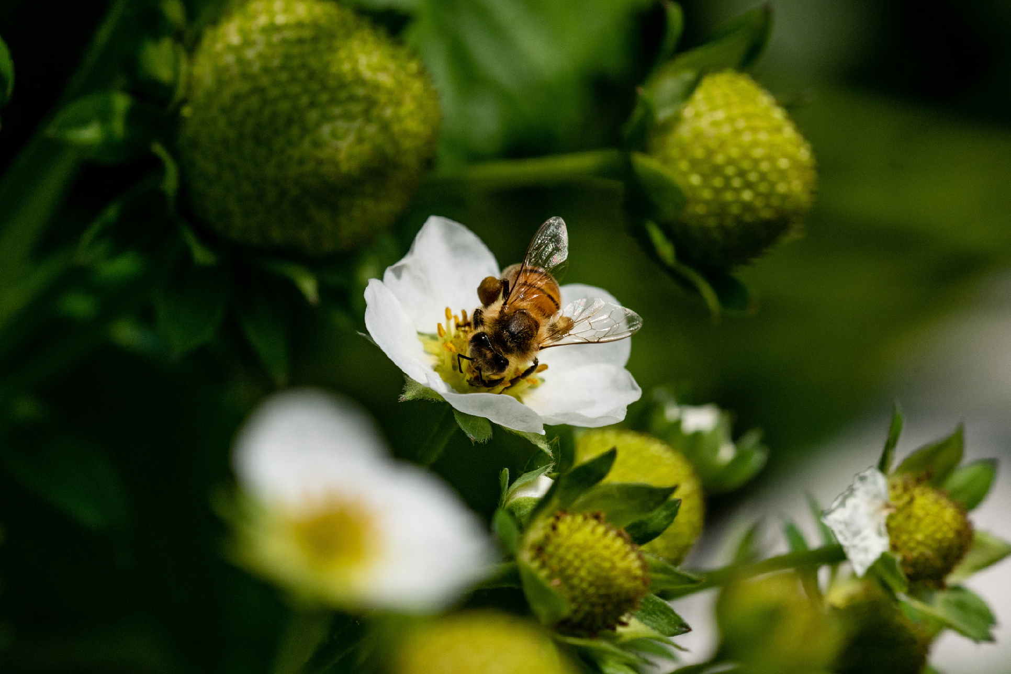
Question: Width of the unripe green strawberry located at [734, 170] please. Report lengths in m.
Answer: 0.016 metres

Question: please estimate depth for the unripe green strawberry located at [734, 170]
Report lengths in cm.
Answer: 13.6 centimetres

